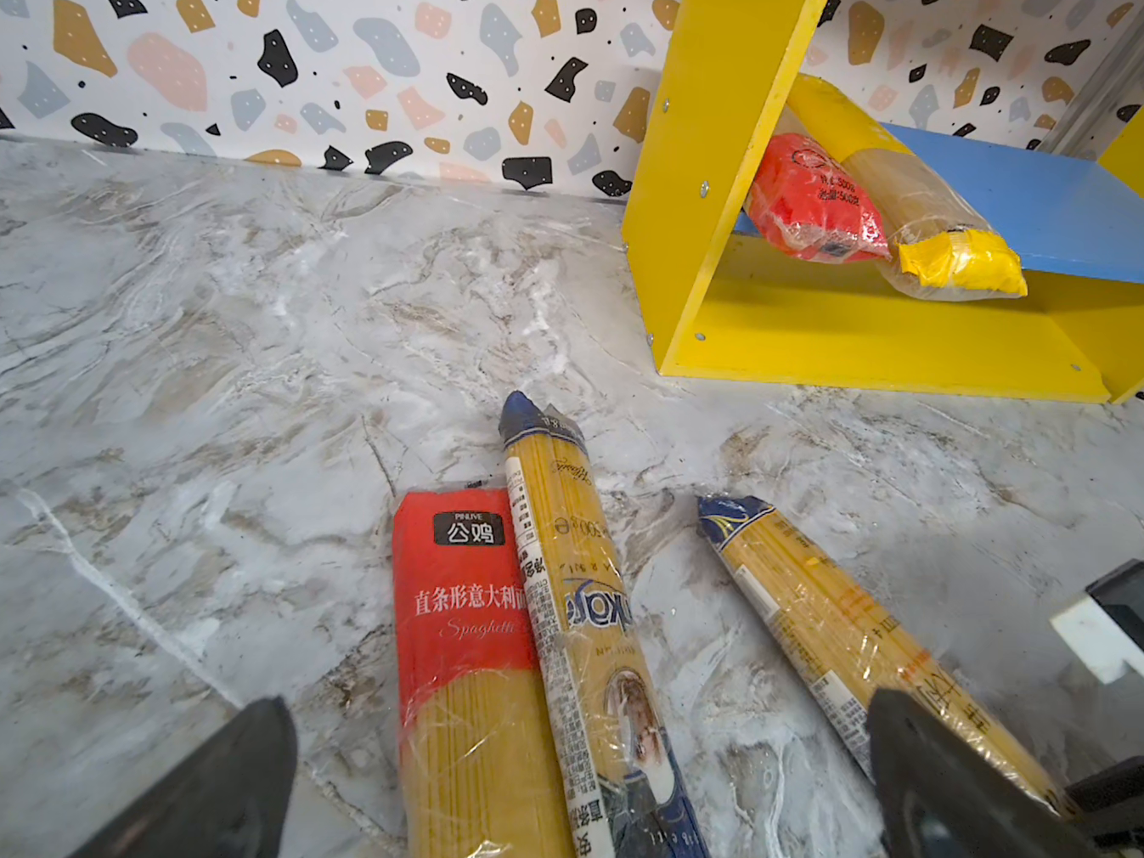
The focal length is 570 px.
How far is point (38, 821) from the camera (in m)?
0.234
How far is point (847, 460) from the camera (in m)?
0.461
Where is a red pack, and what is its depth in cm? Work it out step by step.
Location: (813, 213)
Endpoints: (762, 161), (859, 259)
Apparent size = sqrt((859 - 762)**2 + (259 - 161)**2) = 138 px
Real size ~ 8.1 cm
Depth = focal length * real size / apparent size = 570 * 8.1 / 138 = 33.5 cm
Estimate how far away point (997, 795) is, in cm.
6.9
